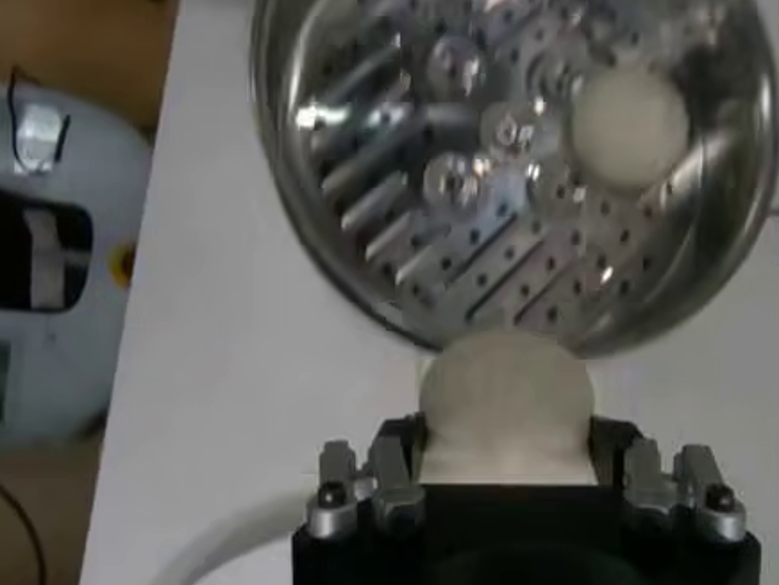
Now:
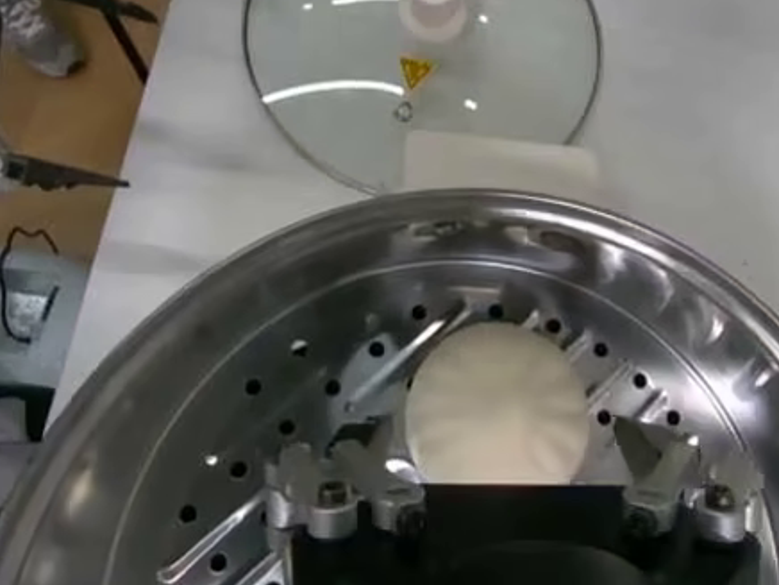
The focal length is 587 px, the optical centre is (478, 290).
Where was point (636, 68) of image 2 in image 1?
out of view
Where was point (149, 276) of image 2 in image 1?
[224, 4]
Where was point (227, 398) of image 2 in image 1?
[344, 0]
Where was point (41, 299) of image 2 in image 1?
[53, 130]
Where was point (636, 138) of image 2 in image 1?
out of view
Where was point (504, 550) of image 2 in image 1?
on the gripper
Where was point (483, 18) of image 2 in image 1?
out of view
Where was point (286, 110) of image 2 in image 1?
out of view
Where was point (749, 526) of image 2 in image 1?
on the gripper
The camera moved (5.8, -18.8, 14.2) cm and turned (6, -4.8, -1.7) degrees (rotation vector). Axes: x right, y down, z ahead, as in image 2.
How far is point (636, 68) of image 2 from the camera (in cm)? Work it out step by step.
In image 1: out of view, so can't triangulate
Depth by eye ≈ 49.8 cm
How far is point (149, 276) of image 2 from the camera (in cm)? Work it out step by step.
In image 1: (224, 4)
Lens distortion: small
Without the rotation = (224, 4) rotated by (-6, 4.8, 1.7) degrees = (297, 78)
Disparity in y = 78 - 276 = -198 px
Pixels from centre = 78 - 290 = -212 px
Depth = (focal length × move down - pixels from centre × move ahead) / disparity = (587 × (-18.8) - (-212) × 14.2) / (-198) = (-11035.6 - (-3010.4)) / (-198) = -8025.2 / (-198) = 40.5 cm
